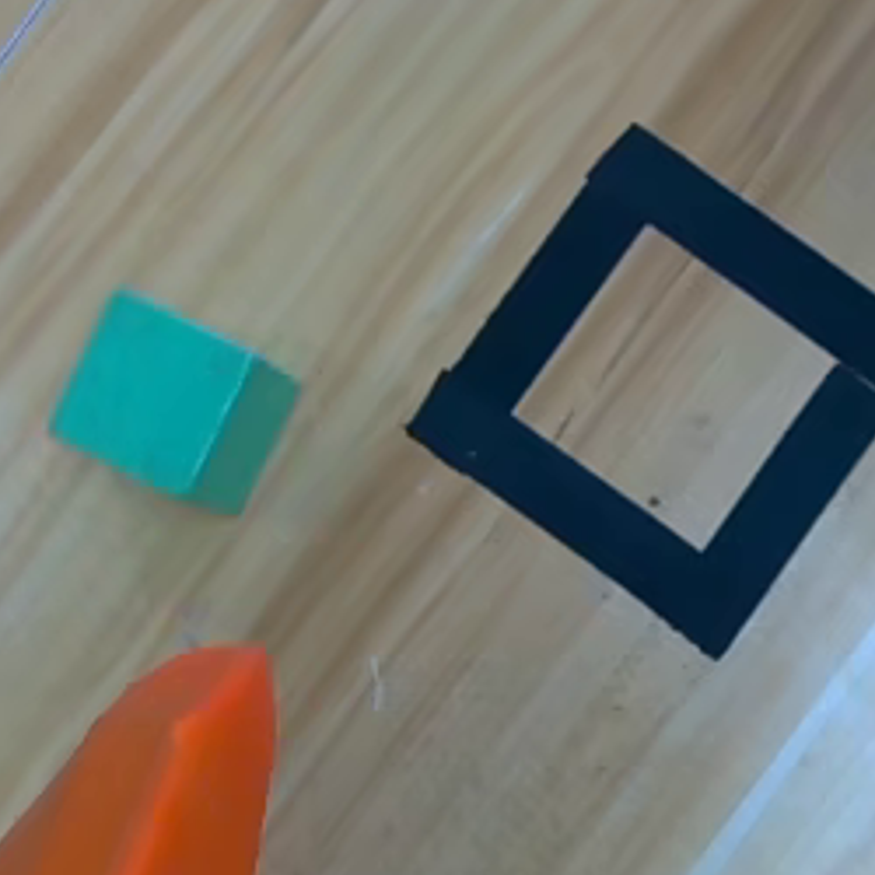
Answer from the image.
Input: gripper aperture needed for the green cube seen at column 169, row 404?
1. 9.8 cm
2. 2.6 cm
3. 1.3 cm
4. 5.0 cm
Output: 4
